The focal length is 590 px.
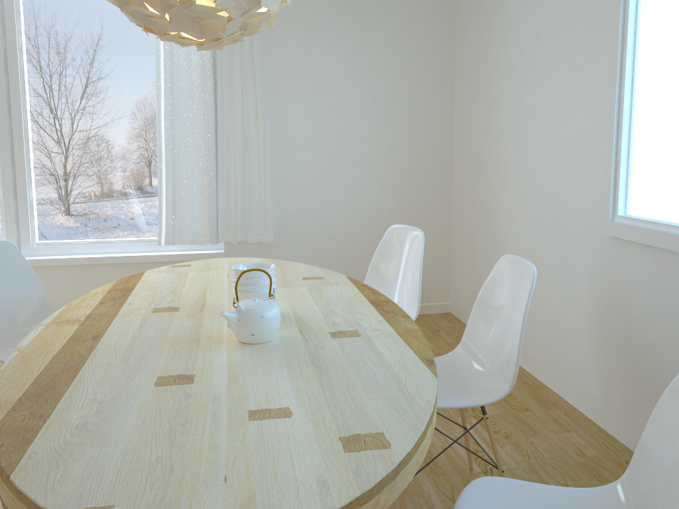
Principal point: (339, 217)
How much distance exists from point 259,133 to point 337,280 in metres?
1.87

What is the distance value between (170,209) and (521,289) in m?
2.68

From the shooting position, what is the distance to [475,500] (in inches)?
53.8

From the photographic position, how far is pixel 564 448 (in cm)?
251

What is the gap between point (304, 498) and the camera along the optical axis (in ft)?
3.11

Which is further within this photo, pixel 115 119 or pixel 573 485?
pixel 115 119

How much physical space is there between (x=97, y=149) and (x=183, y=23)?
265cm

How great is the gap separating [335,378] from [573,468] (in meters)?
1.46

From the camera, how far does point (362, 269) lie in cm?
438

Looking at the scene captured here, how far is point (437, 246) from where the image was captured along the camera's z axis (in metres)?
4.46

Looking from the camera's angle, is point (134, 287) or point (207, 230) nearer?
point (134, 287)

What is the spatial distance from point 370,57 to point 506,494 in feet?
10.9

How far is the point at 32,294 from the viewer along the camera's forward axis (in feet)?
8.43

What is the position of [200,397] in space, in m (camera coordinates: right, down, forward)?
(-0.31, 0.41, 1.33)

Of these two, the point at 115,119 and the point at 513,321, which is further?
the point at 115,119

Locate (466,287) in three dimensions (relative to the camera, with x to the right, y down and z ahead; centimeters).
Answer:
(91, 51, 421)

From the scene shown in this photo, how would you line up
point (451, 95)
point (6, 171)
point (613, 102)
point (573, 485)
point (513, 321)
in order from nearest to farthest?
point (513, 321)
point (573, 485)
point (613, 102)
point (6, 171)
point (451, 95)

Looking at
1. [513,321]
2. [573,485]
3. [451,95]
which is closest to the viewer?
[513,321]

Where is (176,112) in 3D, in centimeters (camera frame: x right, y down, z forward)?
(-108, -70, 391)

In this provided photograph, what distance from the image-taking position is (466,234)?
4.19 m

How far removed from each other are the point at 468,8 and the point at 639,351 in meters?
2.60

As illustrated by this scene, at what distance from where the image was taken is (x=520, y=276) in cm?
202

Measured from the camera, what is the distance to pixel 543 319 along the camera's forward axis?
318 cm
